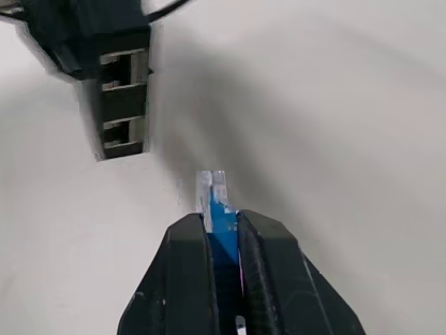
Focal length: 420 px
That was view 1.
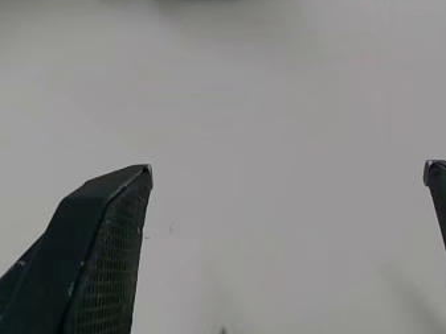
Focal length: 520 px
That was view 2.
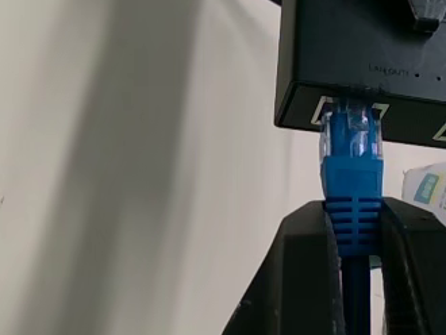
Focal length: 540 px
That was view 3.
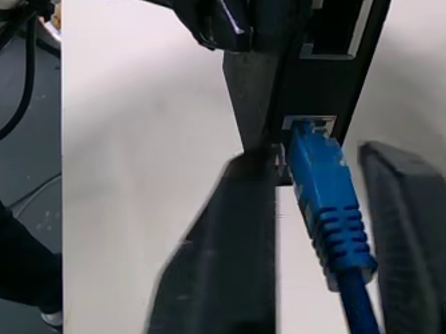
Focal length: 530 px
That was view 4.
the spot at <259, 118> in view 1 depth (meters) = 0.26
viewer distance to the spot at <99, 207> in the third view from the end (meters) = 0.08
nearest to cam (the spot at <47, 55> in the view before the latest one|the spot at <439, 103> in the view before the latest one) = spot at <439, 103> in the view before the latest one
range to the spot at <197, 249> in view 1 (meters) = 0.08
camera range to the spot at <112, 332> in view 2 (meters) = 0.08
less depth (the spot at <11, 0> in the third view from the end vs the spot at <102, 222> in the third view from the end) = spot at <102, 222> in the third view from the end
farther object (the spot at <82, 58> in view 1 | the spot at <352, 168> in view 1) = spot at <352, 168> in view 1
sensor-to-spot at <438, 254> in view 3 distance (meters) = 0.07
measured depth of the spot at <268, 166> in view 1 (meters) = 0.23
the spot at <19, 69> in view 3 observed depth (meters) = 0.18
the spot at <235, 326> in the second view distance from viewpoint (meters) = 0.16
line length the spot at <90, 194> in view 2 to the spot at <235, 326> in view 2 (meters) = 0.09
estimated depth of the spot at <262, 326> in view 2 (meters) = 0.16
